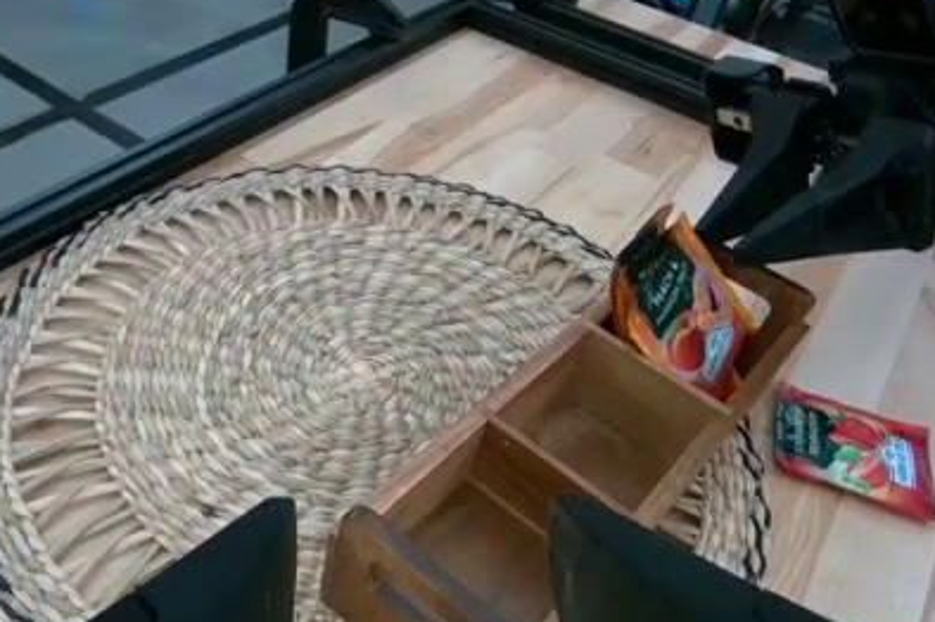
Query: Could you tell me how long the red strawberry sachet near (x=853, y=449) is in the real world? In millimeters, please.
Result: 75 mm
